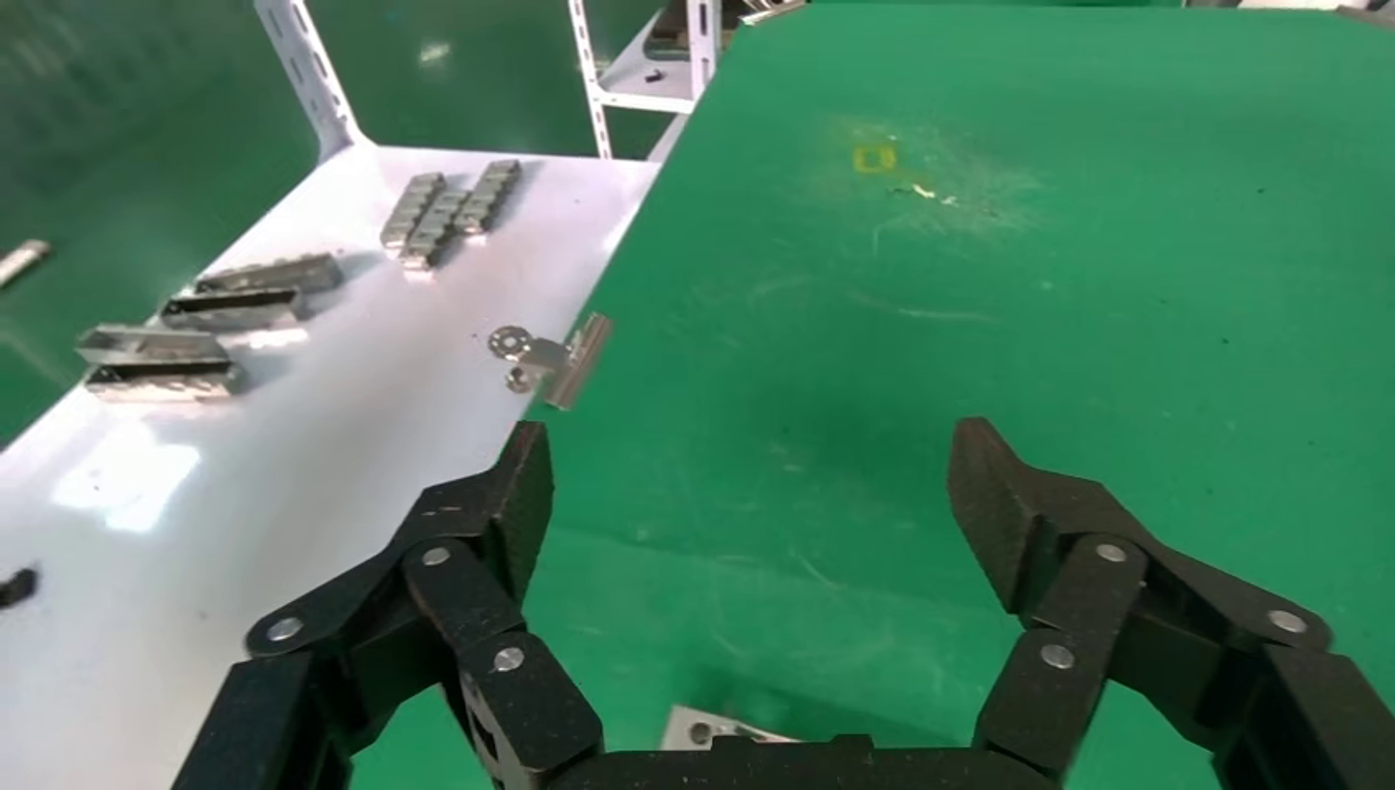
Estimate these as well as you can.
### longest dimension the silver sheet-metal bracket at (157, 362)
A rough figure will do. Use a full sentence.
At full length, the silver sheet-metal bracket at (157, 362) measures close to 6 in.

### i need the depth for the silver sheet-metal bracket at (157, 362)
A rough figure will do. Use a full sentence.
In camera coordinates, the silver sheet-metal bracket at (157, 362) has a depth of 28 in.

